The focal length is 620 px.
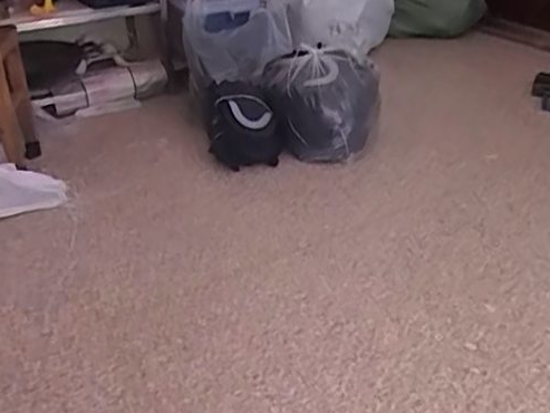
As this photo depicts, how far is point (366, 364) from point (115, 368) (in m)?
0.457

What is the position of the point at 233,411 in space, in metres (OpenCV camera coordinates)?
(-0.070, 0.347, 1.057)

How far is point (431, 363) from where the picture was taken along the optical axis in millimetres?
1147

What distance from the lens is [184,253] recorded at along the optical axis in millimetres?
1352

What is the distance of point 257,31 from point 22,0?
2.043 feet

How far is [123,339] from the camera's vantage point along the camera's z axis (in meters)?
1.194

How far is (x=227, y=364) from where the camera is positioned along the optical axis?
1137 mm

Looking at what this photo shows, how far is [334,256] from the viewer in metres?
1.395

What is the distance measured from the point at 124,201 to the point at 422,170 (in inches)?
30.89

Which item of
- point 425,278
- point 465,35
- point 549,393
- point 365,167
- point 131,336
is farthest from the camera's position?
point 465,35

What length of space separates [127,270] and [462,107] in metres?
1.270

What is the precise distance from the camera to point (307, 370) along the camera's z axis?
1.137 metres

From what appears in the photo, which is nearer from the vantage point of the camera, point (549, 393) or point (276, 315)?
point (549, 393)

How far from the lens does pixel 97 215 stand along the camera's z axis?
1.473 metres

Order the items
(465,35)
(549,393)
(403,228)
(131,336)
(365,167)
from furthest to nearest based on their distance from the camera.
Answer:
1. (465,35)
2. (365,167)
3. (403,228)
4. (131,336)
5. (549,393)

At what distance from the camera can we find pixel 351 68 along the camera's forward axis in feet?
5.323

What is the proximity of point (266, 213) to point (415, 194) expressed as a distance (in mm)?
389

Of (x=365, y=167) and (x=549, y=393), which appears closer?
(x=549, y=393)

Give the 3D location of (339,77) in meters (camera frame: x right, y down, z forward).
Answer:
(0.169, -0.336, 1.627)

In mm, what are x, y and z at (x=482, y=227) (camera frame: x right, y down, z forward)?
(496, 49, 1492)

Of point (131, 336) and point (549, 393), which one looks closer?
point (549, 393)

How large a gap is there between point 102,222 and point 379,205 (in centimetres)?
66.4

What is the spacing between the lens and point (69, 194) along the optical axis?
1.497 metres
